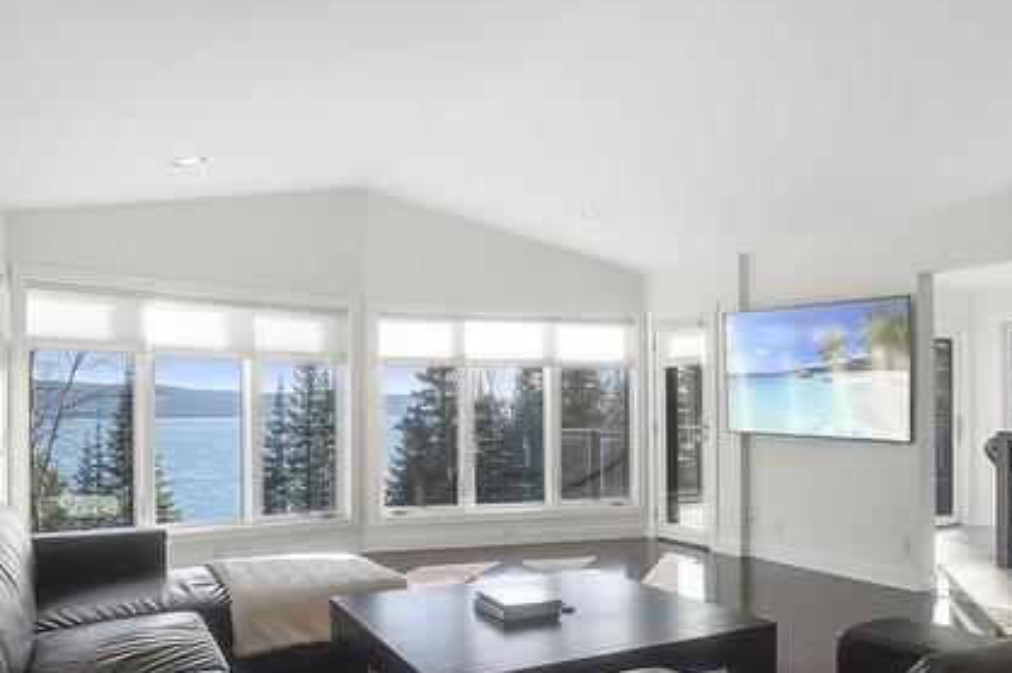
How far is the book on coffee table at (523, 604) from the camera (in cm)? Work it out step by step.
Edge pixels: (474, 608), (565, 603)
Real size: about 32.4 cm
Size in the image = sqrt((565 - 474)^2 + (608 - 603)^2) = 91 px
Focal length: about 850 px
Distance = focal length * real size / size in the image = 850 * 32.4 / 91 = 302.6 cm
